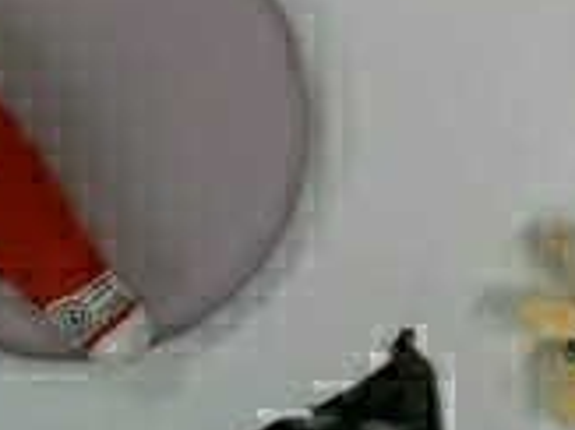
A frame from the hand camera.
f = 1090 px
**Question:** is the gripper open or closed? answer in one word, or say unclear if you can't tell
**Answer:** unclear

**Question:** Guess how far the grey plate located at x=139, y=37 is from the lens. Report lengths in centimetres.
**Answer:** 56.0 centimetres

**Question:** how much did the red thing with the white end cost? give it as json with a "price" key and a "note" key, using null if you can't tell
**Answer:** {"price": null, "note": "can't tell the price from the photo"}

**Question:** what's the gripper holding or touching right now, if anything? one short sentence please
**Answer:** i can't tell, since no gripper is clearly visible in the photo.

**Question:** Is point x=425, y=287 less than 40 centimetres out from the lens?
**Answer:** No

